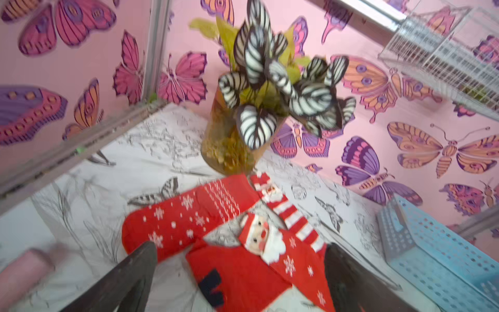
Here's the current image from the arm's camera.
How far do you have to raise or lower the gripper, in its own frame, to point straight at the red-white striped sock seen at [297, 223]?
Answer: 19.3 cm down
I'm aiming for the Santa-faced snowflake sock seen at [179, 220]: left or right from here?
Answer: Left
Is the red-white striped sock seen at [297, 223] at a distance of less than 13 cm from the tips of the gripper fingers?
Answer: No
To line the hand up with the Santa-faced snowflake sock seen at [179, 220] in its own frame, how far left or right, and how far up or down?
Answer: 9.5 cm left / 12.1 cm down
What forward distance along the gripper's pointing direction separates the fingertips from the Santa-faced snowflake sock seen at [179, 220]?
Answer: Roughly 13.5 cm
